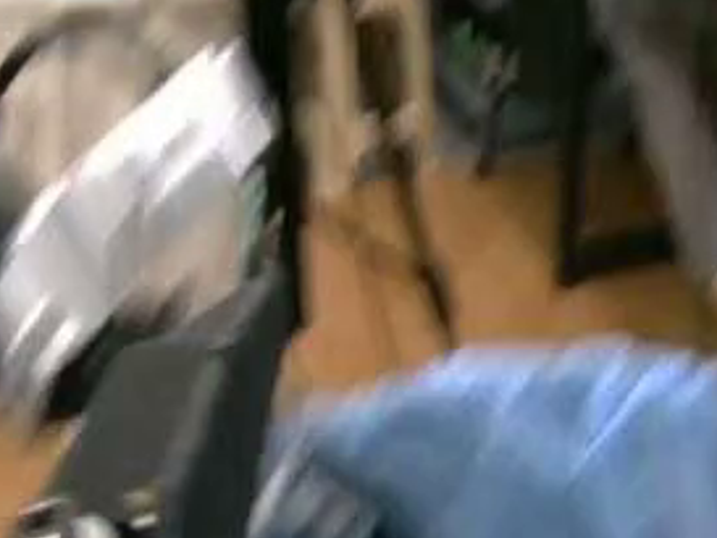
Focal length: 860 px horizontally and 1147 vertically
Query: How far does the point at (332, 342) lie from the point of view of this shot? Round it.
Result: approximately 7 ft
Query: Of the point at (45, 93) and the point at (455, 103), which has the smaller depth?
Result: the point at (45, 93)
Query: What's the depth of the point at (513, 297) in this frame? Round it.
Result: approximately 7 ft
Query: Estimate the real-world distance between the point at (40, 98) and the point at (455, 103). Round it.
Result: approximately 8 ft
Query: Distance between the point at (332, 342) and the point at (45, 93) please
Round it.
Result: approximately 4 ft
